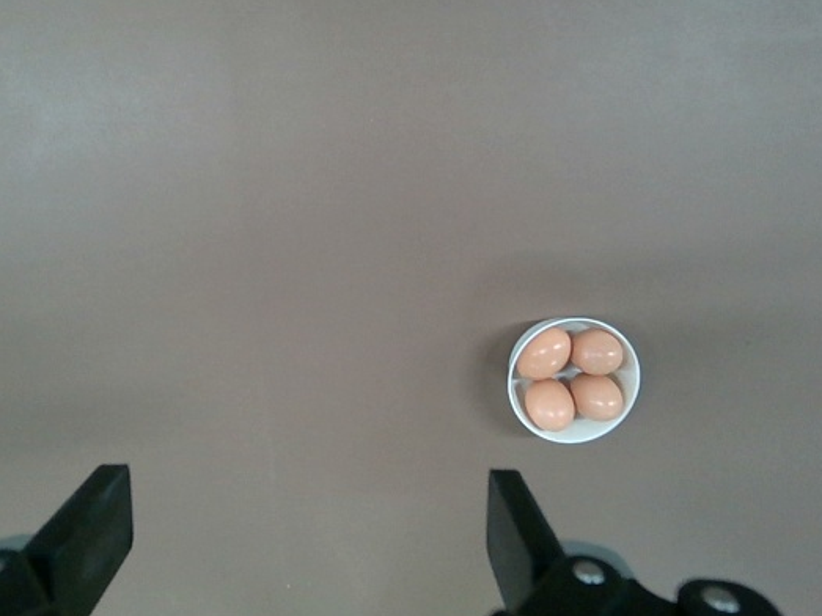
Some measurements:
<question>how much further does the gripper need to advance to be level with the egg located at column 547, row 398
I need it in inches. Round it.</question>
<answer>15in.</answer>
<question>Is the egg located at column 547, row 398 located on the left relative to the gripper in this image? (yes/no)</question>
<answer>No.</answer>
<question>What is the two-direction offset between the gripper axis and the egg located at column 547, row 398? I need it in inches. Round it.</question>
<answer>7in right and 4in down.</answer>
